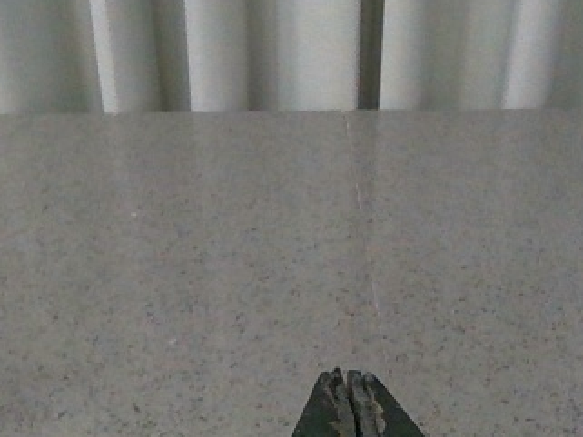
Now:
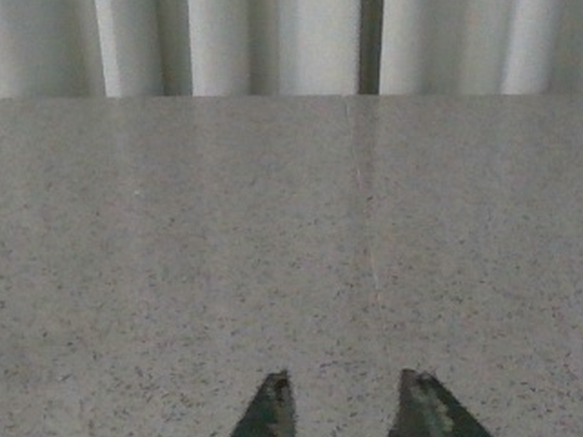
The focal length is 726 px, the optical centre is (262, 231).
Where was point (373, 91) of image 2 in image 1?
[373, 106]
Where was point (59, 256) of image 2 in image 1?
[54, 283]
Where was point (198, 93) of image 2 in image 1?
[196, 109]
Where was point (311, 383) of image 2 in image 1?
hidden
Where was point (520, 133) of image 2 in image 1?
[522, 149]
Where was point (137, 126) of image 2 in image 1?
[134, 143]
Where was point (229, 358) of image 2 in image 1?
[228, 393]
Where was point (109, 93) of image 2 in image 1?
[107, 109]
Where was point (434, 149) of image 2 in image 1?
[436, 167]
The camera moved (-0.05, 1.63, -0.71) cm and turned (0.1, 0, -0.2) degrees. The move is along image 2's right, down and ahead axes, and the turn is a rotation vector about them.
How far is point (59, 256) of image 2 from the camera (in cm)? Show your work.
In image 1: (54, 283)
Lens distortion: small
Corrected for the turn = (54, 283) rotated by (-0.1, 0, 0.2) degrees = (54, 284)
Parallax in y = 284 - 256 = 28 px
Pixels from centre = 284 - 231 = 53 px
Depth = (focal length × move down - pixels from centre × move ahead) / parallax = (726 × 1.63 - 53 × (-0.71)) / 28 = (1183.38 - (-37.63)) / 28 = 1221.01 / 28 = 43.6 cm
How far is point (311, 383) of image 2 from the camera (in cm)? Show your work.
In image 1: hidden, so can't triangulate
Estimated depth ≈ 34.0 cm
